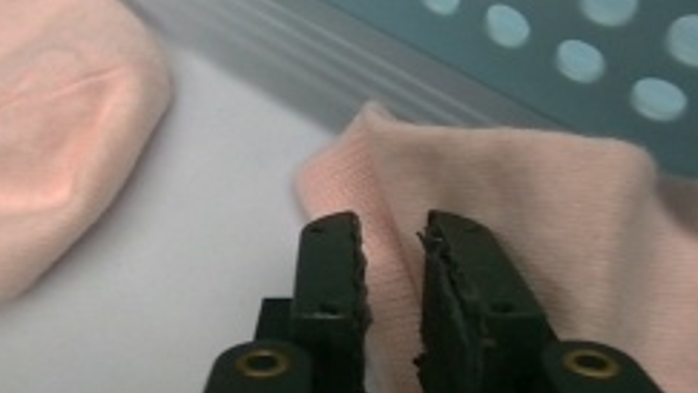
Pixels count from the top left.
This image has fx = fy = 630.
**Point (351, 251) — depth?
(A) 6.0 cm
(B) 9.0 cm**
(B) 9.0 cm

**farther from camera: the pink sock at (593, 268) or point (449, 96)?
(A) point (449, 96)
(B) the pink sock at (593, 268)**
(A) point (449, 96)

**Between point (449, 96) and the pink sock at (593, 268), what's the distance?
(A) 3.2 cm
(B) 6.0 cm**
(B) 6.0 cm

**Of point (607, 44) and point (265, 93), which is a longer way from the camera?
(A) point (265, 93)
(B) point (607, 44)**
(A) point (265, 93)

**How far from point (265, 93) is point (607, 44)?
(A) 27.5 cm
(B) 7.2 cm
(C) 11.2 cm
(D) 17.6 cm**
(B) 7.2 cm

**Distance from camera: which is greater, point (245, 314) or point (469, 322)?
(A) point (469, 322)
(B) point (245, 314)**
(B) point (245, 314)

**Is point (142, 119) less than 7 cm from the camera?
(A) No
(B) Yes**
(A) No

